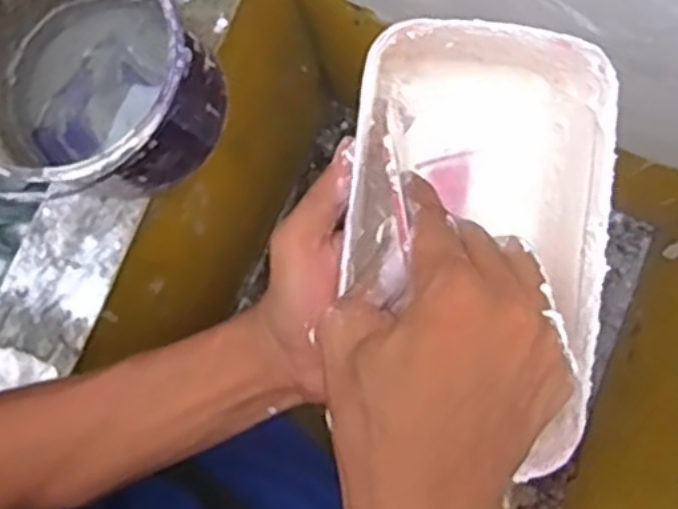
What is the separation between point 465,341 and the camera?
27.9 centimetres

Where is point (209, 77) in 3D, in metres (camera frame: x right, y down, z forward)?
(-0.110, -0.151, 0.702)

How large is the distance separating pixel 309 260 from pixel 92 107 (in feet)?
1.485

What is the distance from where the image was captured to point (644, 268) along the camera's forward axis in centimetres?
144.4

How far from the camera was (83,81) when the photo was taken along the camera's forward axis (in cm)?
77.0

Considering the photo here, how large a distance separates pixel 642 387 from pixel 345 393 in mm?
1042

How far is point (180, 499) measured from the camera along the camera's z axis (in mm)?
490

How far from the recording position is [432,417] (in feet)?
0.932

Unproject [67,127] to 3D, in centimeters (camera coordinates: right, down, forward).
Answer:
(-25.3, -12.1, 78.2)

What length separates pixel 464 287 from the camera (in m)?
0.277

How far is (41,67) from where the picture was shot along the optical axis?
768mm

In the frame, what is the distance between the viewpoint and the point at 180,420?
43.0cm

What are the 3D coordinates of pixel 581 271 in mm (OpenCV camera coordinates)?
(106, 6, 363)

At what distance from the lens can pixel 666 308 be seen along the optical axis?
4.068 feet

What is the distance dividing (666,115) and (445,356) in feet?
2.225
